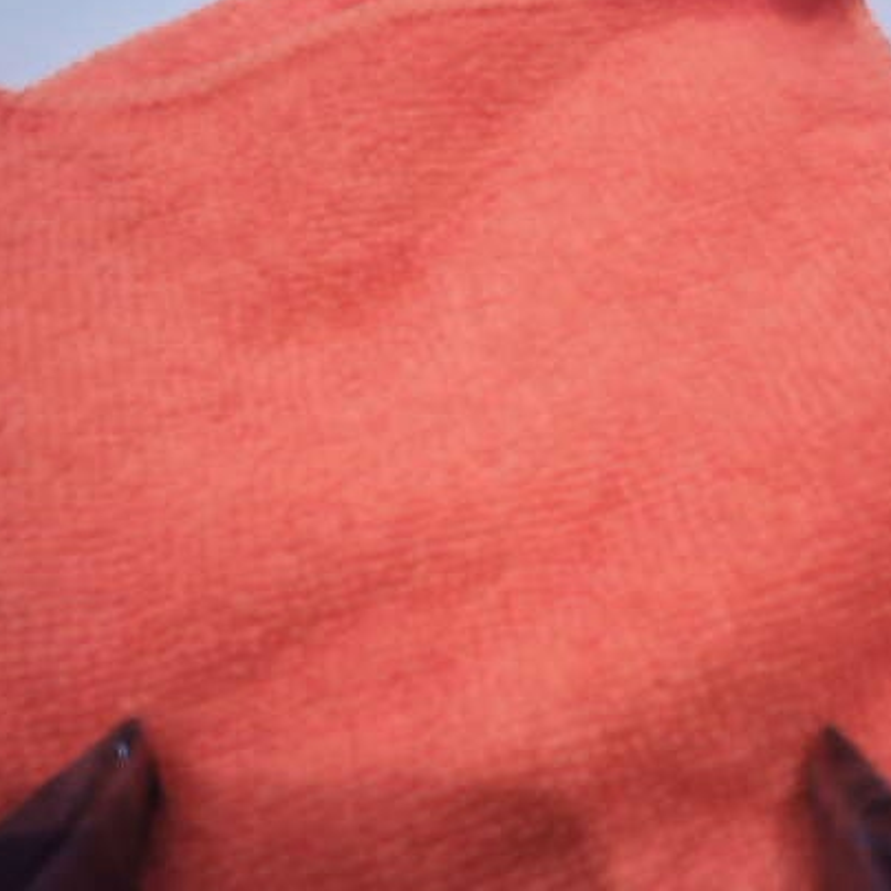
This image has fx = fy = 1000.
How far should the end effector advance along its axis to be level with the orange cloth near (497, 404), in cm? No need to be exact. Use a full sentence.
The forward distance from the fingertips along the gripper's pointing direction to the orange cloth near (497, 404) is 3 cm.
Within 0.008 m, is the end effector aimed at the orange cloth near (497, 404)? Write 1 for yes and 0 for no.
0
